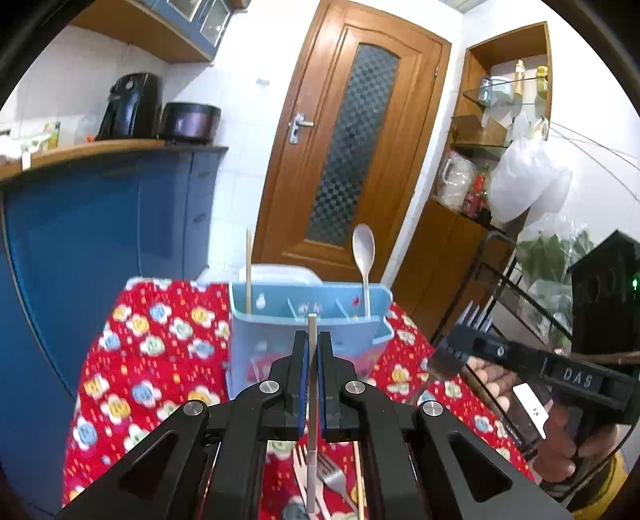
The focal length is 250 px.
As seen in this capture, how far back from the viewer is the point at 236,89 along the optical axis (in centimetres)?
105.4

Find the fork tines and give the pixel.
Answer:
(472, 315)

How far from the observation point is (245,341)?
21.1 centimetres

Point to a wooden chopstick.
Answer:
(312,400)

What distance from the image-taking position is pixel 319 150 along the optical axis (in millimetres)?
1242

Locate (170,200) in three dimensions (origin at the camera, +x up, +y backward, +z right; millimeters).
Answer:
(285, -807, -558)

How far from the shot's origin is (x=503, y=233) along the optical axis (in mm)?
760

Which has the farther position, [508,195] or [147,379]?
[508,195]

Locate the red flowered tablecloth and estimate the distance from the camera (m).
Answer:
[160,360], 0.272 m

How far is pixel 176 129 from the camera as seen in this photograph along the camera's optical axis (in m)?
0.865

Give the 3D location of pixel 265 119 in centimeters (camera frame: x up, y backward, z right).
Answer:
(85.6, -116.0, -27.6)

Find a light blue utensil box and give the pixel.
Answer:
(270, 339)

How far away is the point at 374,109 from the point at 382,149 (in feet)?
0.819

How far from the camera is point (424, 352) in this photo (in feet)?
1.404

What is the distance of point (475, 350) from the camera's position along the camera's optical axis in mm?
132

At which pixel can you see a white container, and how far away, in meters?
[276,274], 0.410 meters

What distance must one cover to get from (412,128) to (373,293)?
1343 millimetres

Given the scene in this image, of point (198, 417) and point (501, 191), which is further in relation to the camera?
point (501, 191)

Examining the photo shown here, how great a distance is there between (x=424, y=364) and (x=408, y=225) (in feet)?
4.060

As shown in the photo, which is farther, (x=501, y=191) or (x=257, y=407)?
(x=501, y=191)

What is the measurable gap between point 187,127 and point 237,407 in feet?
4.015

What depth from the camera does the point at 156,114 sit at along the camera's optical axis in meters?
0.677

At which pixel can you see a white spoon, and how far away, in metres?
(363,256), 0.306 metres
